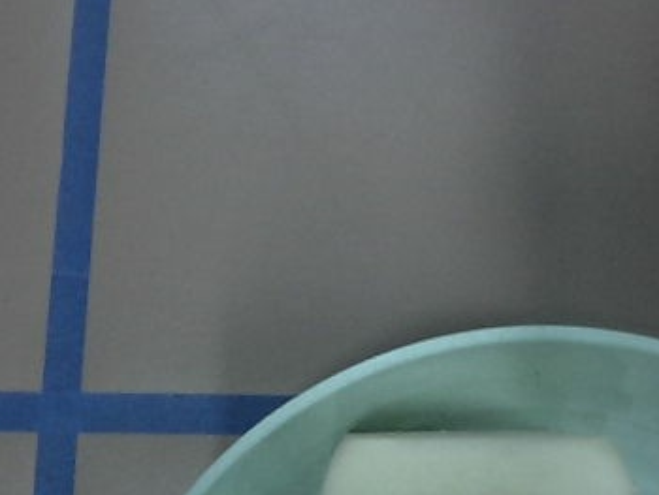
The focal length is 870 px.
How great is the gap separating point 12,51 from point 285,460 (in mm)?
133

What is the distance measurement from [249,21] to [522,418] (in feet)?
0.410

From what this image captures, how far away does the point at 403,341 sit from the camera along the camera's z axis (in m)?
0.214

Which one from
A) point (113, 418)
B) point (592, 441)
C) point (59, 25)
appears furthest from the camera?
point (59, 25)

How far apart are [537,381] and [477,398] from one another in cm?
1.4

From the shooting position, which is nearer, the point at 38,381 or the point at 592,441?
the point at 592,441

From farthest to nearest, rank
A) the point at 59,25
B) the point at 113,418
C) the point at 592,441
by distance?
1. the point at 59,25
2. the point at 113,418
3. the point at 592,441

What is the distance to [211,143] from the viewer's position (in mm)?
230

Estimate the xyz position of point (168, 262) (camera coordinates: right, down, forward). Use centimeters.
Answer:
(-4.1, 0.4, 22.4)

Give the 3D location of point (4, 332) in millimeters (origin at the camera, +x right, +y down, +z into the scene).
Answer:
(-82, 22, 223)

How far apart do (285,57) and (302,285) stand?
61 mm

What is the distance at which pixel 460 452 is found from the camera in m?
0.172

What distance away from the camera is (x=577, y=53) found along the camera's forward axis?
227 mm

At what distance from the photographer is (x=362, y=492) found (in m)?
0.172

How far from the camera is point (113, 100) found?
0.234 m

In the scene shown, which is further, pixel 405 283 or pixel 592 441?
pixel 405 283

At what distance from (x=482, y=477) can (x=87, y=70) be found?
14.8cm

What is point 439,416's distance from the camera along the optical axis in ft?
0.647

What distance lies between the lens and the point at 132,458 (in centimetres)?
21.3

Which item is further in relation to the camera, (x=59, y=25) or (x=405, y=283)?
(x=59, y=25)

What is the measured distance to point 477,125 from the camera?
0.225 meters

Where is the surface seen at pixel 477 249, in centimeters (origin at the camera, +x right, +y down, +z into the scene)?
(3.7, 0.0, 21.8)

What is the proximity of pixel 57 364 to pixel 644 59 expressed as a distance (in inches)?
6.64
